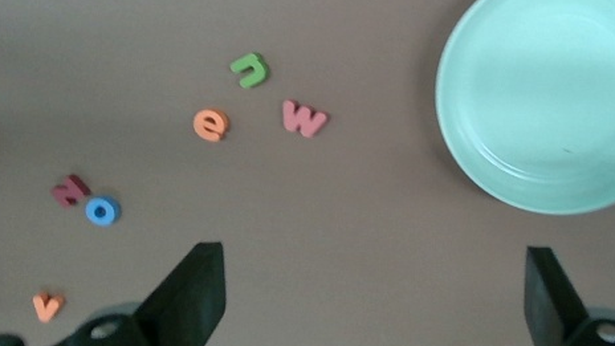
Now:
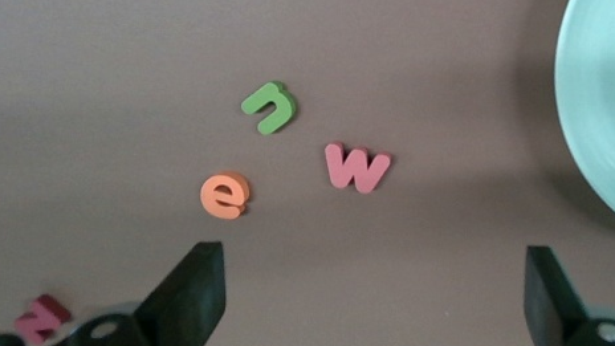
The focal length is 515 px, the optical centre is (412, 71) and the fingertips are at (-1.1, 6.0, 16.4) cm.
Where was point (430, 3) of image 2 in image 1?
[367, 17]
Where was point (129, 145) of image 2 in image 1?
[147, 80]
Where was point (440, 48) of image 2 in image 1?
[370, 48]
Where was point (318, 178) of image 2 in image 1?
[276, 122]
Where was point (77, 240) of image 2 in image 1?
[101, 140]
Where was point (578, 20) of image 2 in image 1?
[459, 44]
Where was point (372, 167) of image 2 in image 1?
[314, 120]
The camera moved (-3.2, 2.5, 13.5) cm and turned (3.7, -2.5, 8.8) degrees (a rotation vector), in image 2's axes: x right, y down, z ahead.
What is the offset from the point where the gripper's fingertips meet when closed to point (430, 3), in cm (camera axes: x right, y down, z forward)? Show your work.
Same point in image 1: (367, 17)
Lens distortion: small
With the camera's turn undone = (367, 17) rotated by (-3.7, 2.5, -8.8) degrees = (385, 56)
Disparity in y = 56 - 3 = 53 px
Pixels from centre = 56 - 71 = -15 px
Depth = (focal length × move down - pixels from centre × move ahead) / disparity = (515 × 2.5 - (-15) × 13.5) / 53 = (1287.5 - (-202.5)) / 53 = 1490 / 53 = 28.1 cm
Right of the camera = (x - centre x) × depth / focal length = (430 - 412) × 28.1 / 515 = 1.0 cm
Down from the camera = (y - centre y) × depth / focal length = (3 - 71) × 28.1 / 515 = -3.7 cm
From the fingertips = (right, down, depth) - fingertips = (1.0, -3.7, 28.1) - (-1.1, 6.0, 16.4) = (2.1, -9.7, 11.7) cm
Is that point where the fingertips would close? no
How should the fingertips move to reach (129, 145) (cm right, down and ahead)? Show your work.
Same point in image 1: (147, 80)
Lens distortion: small
With the camera's turn undone = (147, 80) rotated by (-3.7, 2.5, -8.8) degrees = (180, 151)
Disparity in x = 180 - 129 = 51 px
Pixels from centre = 180 - 412 = -232 px
Depth = (focal length × move right - pixels from centre × move ahead) / disparity = (515 × (-3.2) - (-232) × 13.5) / 51 = (-1648 - (-3132)) / 51 = 1484 / 51 = 29.1 cm
Right of the camera ≈ -16.2 cm
Down from the camera ≈ 4.2 cm
From the fingertips = (right, down, depth) - fingertips = (-16.2, 4.2, 29.1) - (-1.1, 6.0, 16.4) = (-15.1, -1.8, 12.7) cm
Is that point where the fingertips would close? no
